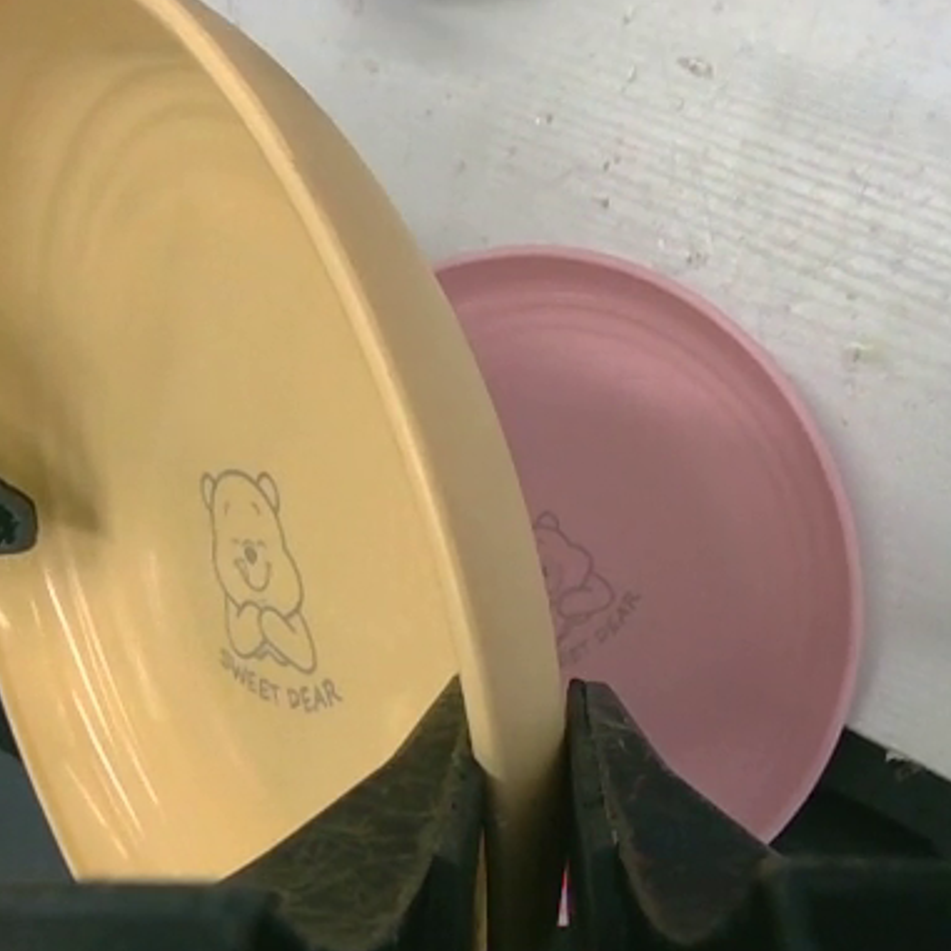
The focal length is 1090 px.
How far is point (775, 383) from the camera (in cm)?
27.7
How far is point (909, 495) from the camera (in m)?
0.299
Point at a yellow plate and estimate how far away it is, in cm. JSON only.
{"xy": [200, 365], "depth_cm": 18.9}
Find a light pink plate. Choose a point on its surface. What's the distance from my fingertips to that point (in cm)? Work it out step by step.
Where the fingertips would meet: at (526, 690), depth ≈ 14.9 cm
Light pink plate: at (670, 458), depth ≈ 31.1 cm
Ahead = object depth - fingertip depth = 31.1 - 14.9 = 16.2 cm
Right of the fingertips ≈ 3.8 cm
Down from the fingertips ≈ -4.7 cm
Distance = √(ahead² + right² + down²) = √(16.2² + 3.8² + (-4.7)²) = 17.3 cm
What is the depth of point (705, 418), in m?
0.300
